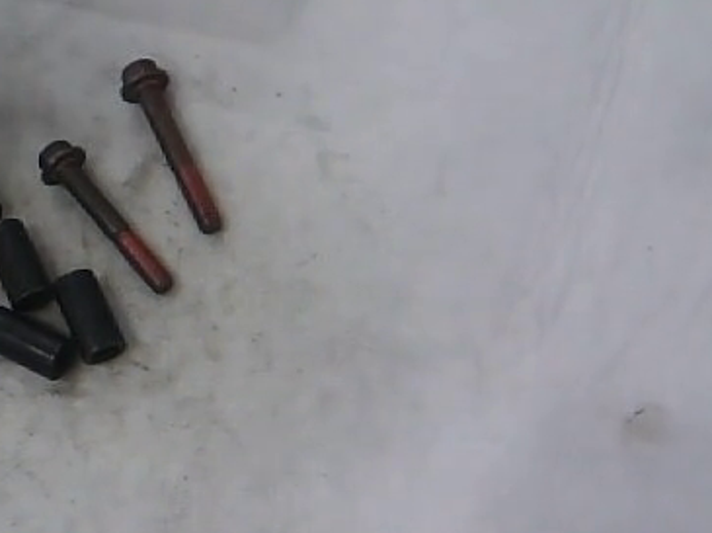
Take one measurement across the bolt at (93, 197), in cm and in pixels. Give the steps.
Actual size ≈ 7.2 cm
Edges: (45, 149), (172, 276)
Size in the image = √((172 − 45)² + (276 − 149)²) = 180 px
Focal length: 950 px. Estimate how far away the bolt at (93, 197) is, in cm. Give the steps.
Depth = focal length × actual size / size in the image = 950 × 7.2 / 180 = 38.0 cm
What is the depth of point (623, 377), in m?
0.336
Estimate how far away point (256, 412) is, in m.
0.360
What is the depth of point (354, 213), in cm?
36.7
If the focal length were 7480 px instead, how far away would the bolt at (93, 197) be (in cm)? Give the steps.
Depth = focal length × actual size / size in the image = 7480 × 7.2 / 180 = 299.2 cm
